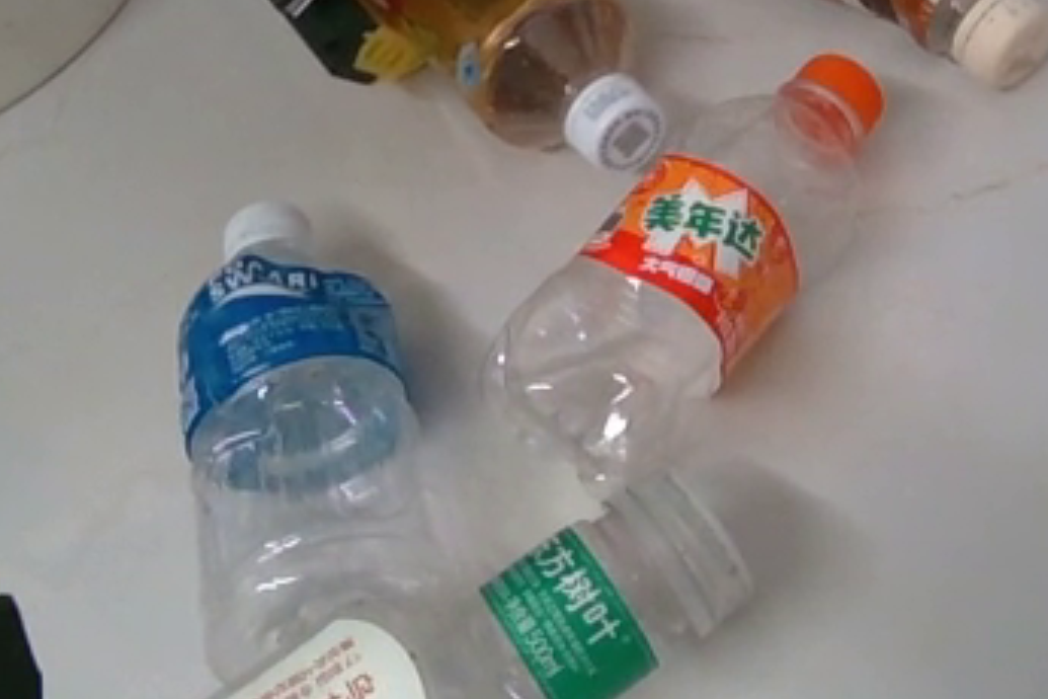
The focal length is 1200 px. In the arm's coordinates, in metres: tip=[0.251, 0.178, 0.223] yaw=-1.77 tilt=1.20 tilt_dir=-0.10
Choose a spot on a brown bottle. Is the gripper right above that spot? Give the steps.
Brown bottle: pixel (542, 59)
Spot straight below the gripper: below the image
Gap right in the image: about -0.062 m
Gap up in the image: about 0.268 m
Image right, in the arm's axes = (cos(yaw), sin(yaw)) = (cos(-1.77), sin(-1.77)) = (-0.198, -0.980)
Image up, in the arm's axes = (-sin(yaw), cos(yaw)) = (0.980, -0.198)
Move = gap right * image right + gap up * image up = -0.062 * (-0.198, -0.980) + 0.268 * (0.980, -0.198) = (0.275, 0.008) m
Goal = tip + move = (0.251, 0.178) + (0.275, 0.008) = (0.526, 0.186) m
Length of the move = sqrt(0.275^2 + 0.008^2) = 0.275 m
Lined up (within 0.02 m)? 0.275 >= 0.02, so no
